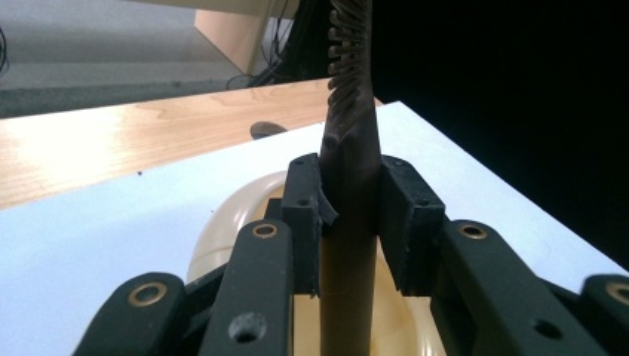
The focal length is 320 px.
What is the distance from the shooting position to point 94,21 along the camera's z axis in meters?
1.68

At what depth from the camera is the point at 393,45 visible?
1183 mm

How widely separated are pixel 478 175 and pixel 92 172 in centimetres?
42.0

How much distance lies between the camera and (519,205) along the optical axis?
402 mm

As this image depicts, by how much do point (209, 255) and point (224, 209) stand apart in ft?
0.13

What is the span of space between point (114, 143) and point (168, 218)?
10.2 centimetres

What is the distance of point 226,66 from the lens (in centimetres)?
185.9

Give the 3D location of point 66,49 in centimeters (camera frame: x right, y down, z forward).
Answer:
(-110.8, -57.3, 142.8)

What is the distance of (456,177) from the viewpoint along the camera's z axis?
393mm

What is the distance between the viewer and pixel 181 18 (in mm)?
2099

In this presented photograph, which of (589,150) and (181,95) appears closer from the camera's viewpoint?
(589,150)

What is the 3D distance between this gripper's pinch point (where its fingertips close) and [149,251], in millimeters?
132

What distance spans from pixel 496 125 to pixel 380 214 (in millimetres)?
1102

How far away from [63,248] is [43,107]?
1331 mm

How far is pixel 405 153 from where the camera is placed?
0.39 m

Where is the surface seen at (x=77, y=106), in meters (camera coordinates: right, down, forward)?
(-0.899, -0.273, 1.217)

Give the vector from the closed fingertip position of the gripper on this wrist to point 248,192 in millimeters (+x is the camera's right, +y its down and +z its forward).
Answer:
(-58, 4, 123)

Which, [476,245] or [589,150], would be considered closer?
[476,245]

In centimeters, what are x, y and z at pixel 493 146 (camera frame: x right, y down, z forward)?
(59.1, -10.2, 104.7)

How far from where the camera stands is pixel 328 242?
0.322ft

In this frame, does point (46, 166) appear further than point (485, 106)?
No

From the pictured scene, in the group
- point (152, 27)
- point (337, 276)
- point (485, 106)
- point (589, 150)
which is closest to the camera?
point (337, 276)

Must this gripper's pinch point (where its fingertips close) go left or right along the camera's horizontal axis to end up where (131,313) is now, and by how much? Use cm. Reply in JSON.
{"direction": "left", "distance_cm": 4.0}

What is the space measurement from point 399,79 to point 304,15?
19.47 inches

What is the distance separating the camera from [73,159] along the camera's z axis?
0.23 m

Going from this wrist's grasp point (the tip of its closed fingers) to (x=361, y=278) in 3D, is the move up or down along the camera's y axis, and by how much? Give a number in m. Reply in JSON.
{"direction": "down", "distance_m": 0.025}

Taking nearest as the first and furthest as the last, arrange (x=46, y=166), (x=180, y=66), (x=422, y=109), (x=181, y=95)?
(x=46, y=166) < (x=422, y=109) < (x=181, y=95) < (x=180, y=66)
